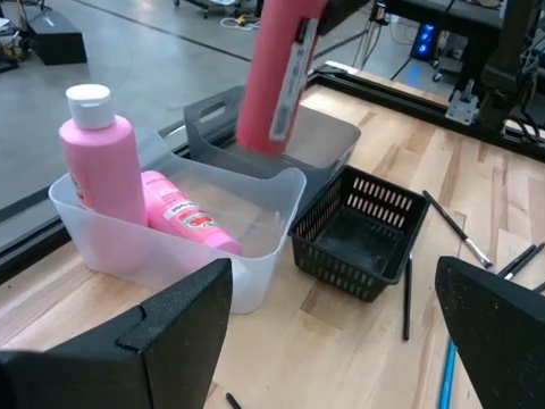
<question>Knock the white cap seen at (87, 96) into the pink bottle seen at (290, 17): which way does the pink bottle seen at (290, 17) go on camera, left or right?
[A] right
[B] left</question>
<answer>A</answer>
<question>Would turning the camera to the left make the black basket seen at (355, 228) drift toward the edge of the frame?
[A] no
[B] yes</question>
<answer>B</answer>
<question>Starting at the middle of the photo, does the path to the black basket seen at (355, 228) head towards or away from the left border?
[A] towards
[B] away from</question>
<answer>B</answer>
